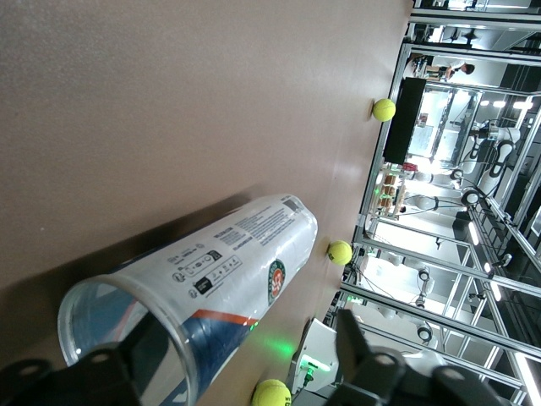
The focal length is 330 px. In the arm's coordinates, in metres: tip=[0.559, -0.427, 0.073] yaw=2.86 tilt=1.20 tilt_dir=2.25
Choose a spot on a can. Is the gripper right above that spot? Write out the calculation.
Can: at (207, 285)
Where the gripper would land: (238, 324)
Offset right in the picture ≈ -0.001 m
Offset up in the picture ≈ 0.025 m
Picture right, in the arm's axes = (cos(yaw), sin(yaw)) = (cos(2.86), sin(2.86)) = (-0.961, 0.278)
Picture up, in the arm's axes = (-sin(yaw), cos(yaw)) = (-0.278, -0.961)
Move = offset right × picture right + offset up × picture up = -0.001 × (-0.961, 0.278) + 0.025 × (-0.278, -0.961) = (-0.006, -0.024) m
Goal = tip + move = (0.559, -0.427) + (-0.006, -0.024) = (0.553, -0.451) m
Length of the move = √((-0.006)² + (-0.024)²) = 0.025 m
Lined up (within 0.02 m)? 0.025 ≥ 0.02, so no
